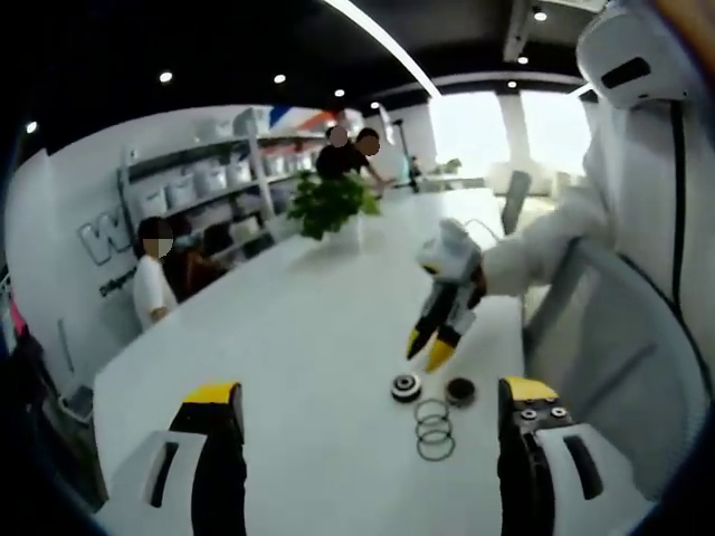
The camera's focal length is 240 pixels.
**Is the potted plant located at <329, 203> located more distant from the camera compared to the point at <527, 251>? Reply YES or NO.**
YES

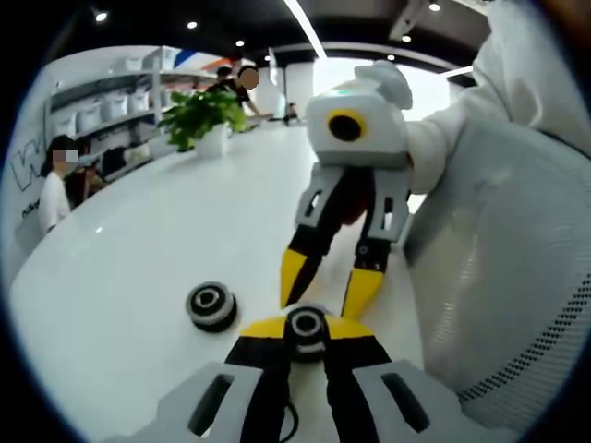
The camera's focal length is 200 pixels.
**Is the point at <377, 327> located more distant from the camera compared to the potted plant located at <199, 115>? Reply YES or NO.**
NO

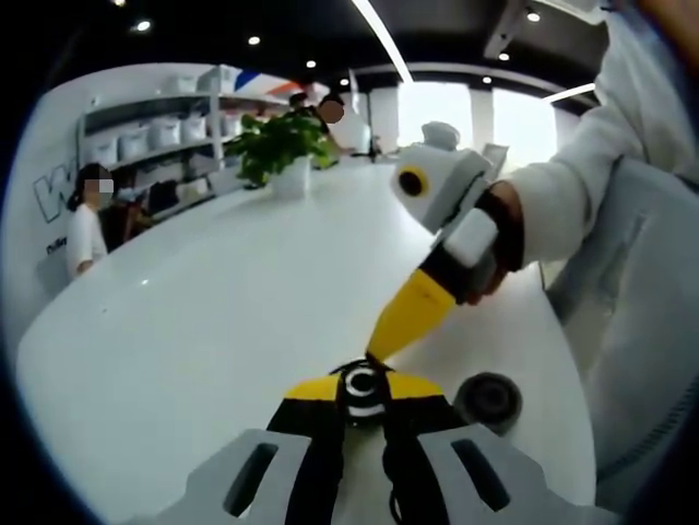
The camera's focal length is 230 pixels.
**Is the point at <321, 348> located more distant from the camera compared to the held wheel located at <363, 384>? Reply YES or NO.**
YES

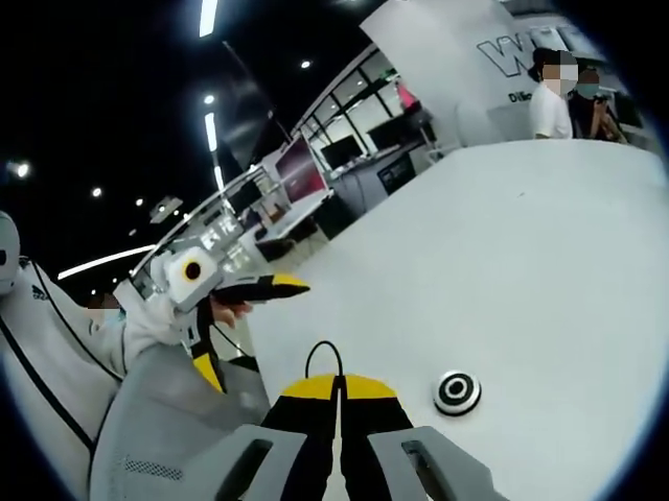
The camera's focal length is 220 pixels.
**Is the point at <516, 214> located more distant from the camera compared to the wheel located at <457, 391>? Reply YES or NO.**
YES

